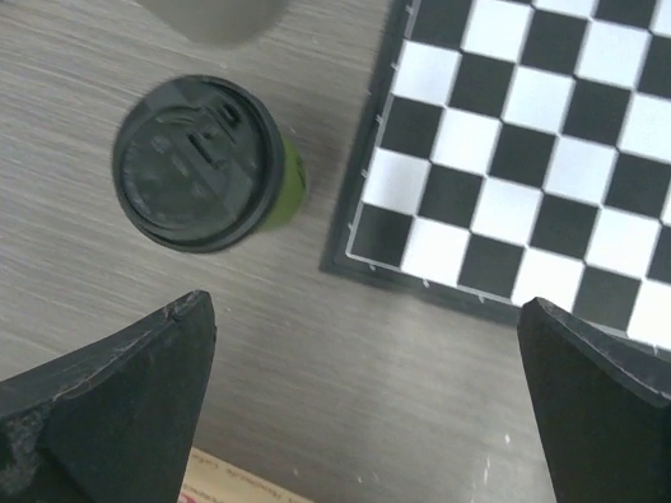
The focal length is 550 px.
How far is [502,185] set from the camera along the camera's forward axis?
333 mm

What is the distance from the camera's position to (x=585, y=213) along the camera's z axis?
0.322 metres

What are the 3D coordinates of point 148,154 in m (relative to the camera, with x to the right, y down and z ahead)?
(-0.092, -0.048, 0.278)

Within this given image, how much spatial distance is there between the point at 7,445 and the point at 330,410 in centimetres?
32.5

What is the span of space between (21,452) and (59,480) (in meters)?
0.011

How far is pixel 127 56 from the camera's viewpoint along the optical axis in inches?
16.13

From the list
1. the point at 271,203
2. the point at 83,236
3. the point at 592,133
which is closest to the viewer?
the point at 271,203

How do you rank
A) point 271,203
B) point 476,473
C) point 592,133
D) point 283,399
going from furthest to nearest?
point 283,399 → point 476,473 → point 592,133 → point 271,203

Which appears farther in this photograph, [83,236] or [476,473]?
[83,236]

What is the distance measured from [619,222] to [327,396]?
0.220 m

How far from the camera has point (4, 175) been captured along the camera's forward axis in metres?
0.434

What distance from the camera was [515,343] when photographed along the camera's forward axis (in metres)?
0.353

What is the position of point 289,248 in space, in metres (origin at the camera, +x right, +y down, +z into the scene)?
(-0.031, -0.002, 0.385)

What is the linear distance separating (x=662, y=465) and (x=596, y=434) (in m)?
0.022

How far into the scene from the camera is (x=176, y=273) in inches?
15.91

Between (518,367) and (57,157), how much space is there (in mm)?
364

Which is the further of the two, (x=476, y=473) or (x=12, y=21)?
(x=12, y=21)

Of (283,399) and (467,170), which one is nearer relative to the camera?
(467,170)

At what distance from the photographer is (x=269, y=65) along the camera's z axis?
38.7 cm

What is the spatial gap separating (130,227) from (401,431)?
241mm

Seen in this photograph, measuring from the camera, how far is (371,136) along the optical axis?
1.154 feet

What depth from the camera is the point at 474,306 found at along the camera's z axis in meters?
0.339

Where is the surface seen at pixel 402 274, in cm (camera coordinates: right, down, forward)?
(4.4, 1.4, 34.8)
